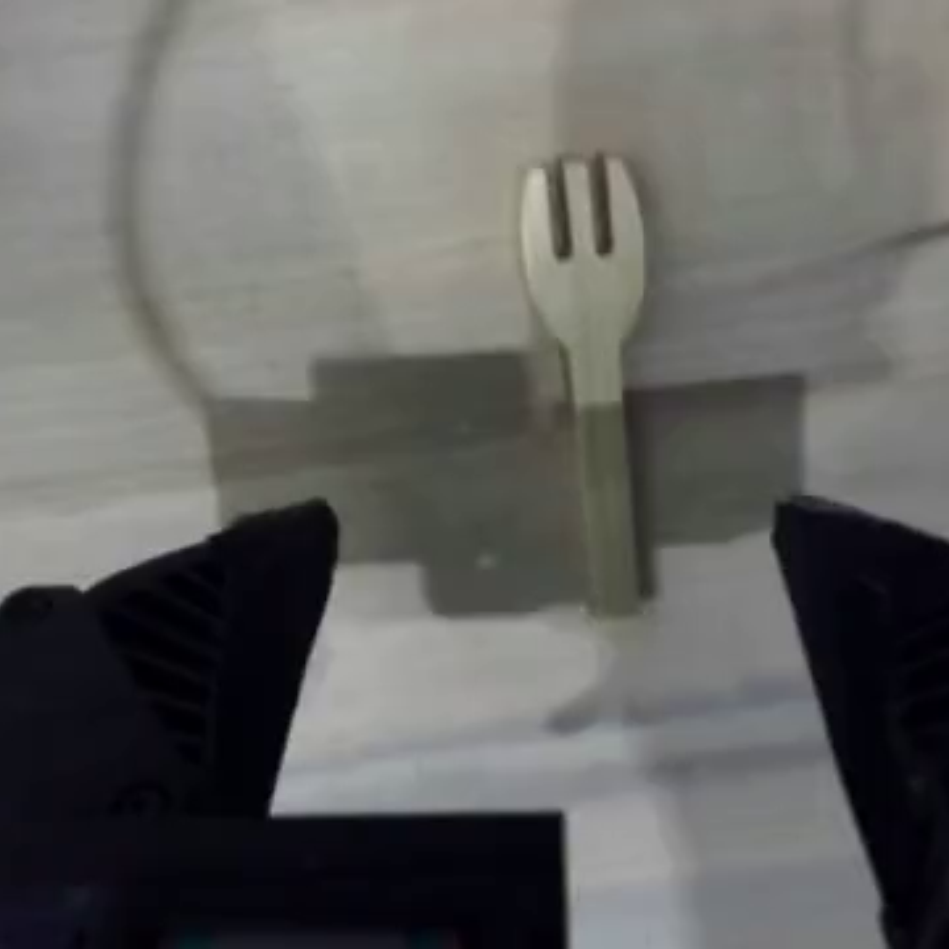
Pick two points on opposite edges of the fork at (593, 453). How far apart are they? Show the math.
Physical span ≈ 11.0 cm
Opposite edges: (577, 157), (602, 615)
Apparent span = √((602 - 577)² + (615 - 157)²) = 459 px
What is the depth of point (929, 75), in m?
0.20
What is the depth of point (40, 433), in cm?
21.7
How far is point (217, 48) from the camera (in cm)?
18.6
